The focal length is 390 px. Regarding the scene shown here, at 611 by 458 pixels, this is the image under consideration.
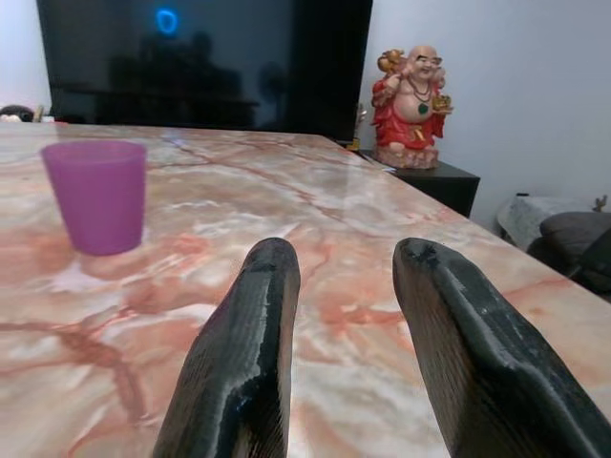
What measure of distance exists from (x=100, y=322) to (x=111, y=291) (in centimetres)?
3.5

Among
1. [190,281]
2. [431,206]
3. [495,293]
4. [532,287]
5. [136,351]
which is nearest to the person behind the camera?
[495,293]

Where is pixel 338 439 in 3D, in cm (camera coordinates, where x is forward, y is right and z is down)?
(18.0, 1.5, 10.3)

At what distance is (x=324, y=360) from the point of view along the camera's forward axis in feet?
0.745

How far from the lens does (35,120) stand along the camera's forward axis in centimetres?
127.5

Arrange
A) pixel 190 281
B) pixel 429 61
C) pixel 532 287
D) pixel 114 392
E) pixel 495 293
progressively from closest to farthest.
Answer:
1. pixel 495 293
2. pixel 114 392
3. pixel 190 281
4. pixel 532 287
5. pixel 429 61

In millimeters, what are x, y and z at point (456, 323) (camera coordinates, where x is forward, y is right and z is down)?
(65, 26, 17)

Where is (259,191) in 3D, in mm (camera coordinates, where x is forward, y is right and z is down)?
(506, -64, -43)

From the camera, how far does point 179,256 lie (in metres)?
0.325

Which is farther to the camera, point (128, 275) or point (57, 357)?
point (128, 275)

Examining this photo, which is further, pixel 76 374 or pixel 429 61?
pixel 429 61

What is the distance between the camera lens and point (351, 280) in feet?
1.032

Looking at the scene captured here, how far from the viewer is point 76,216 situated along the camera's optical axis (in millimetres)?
293

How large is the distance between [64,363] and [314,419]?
14.0 cm

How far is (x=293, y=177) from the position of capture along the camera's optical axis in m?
0.586

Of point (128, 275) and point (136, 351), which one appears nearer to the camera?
point (136, 351)

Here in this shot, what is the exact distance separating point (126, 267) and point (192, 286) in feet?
0.199

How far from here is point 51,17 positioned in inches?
45.05

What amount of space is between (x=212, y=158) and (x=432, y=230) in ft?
1.286

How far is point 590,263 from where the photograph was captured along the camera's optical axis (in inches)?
31.82

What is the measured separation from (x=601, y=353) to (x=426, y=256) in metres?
0.258

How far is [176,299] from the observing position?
0.883 feet

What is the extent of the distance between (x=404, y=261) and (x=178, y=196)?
411 mm
